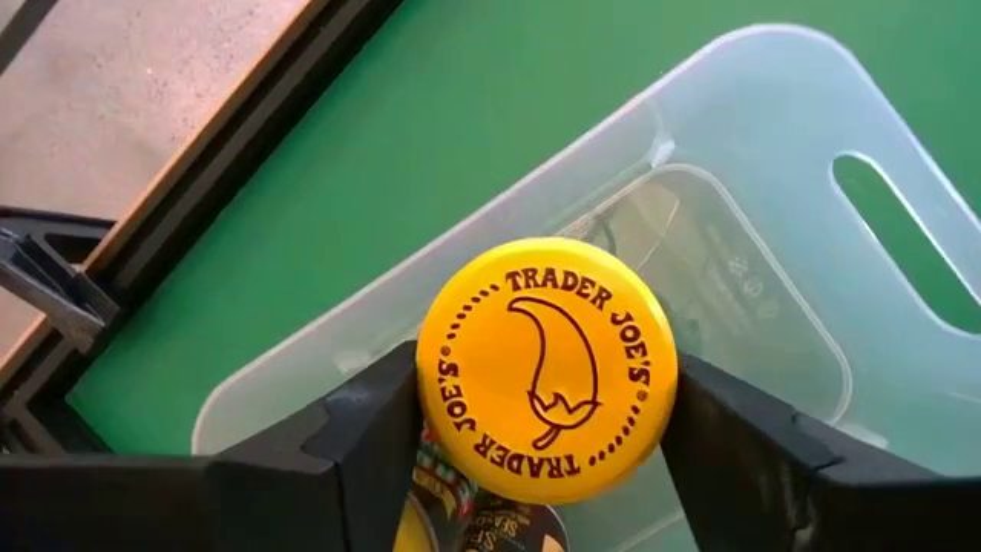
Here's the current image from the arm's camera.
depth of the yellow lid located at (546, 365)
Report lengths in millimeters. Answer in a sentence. The yellow lid located at (546, 365) appears at a camera distance of 89 mm.
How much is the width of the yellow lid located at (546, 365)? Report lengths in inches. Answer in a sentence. To fit around the yellow lid located at (546, 365), the fingers should spread 1.8 in.
